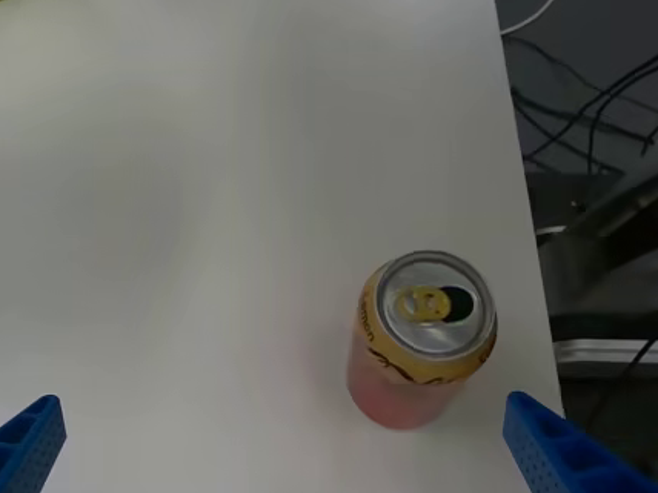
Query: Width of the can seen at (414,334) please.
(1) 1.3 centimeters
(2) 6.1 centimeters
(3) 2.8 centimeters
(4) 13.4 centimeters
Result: (2) 6.1 centimeters
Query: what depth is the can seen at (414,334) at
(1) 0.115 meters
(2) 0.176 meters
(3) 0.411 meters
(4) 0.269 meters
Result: (4) 0.269 meters
